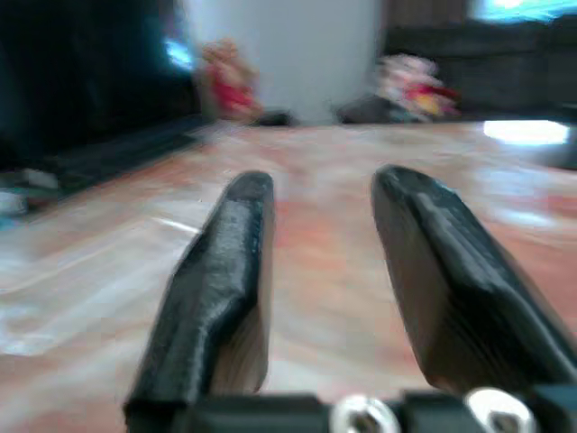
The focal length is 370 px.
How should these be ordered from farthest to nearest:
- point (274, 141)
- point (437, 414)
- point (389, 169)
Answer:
point (274, 141), point (389, 169), point (437, 414)

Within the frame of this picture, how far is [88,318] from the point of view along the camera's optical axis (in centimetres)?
31.1

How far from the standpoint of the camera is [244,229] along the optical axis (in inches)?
2.62

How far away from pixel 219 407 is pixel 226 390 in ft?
0.048

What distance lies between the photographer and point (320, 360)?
23.0 cm

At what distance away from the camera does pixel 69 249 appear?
1.490ft

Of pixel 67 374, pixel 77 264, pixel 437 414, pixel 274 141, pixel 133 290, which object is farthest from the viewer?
pixel 274 141

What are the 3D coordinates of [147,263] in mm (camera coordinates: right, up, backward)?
(-153, -54, -393)

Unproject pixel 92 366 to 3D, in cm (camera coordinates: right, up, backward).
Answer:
(-13.8, -10.7, -25.5)

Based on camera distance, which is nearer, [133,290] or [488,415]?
[488,415]

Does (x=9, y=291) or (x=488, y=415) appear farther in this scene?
(x=9, y=291)

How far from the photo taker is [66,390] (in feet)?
0.777

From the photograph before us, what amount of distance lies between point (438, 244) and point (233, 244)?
1.41 inches

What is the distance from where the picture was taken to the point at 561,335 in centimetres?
6.4

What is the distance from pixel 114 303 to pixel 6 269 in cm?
18.8

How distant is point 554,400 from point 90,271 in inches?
16.59

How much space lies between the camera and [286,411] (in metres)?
0.055

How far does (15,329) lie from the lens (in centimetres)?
30.7

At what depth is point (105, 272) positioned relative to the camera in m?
0.387

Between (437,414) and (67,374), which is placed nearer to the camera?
(437,414)

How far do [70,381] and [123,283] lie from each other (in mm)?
126

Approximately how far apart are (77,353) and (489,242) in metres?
0.298

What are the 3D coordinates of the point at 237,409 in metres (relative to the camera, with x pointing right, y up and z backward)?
(-0.008, -0.030, -0.056)
